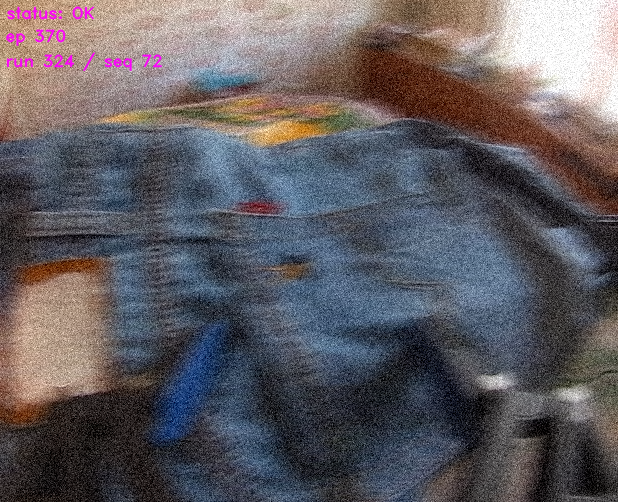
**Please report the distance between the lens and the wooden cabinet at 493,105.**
around 1061 mm

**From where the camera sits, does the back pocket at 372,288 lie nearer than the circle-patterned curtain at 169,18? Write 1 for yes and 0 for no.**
1

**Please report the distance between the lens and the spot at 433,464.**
around 78 mm

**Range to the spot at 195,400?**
around 79 mm

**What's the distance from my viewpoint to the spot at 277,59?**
around 1506 mm

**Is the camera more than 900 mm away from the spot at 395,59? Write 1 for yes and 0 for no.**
1

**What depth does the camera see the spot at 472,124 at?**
around 1197 mm

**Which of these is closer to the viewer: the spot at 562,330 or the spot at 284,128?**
the spot at 562,330

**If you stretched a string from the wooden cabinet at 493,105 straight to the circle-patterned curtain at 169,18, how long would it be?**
around 1671 mm

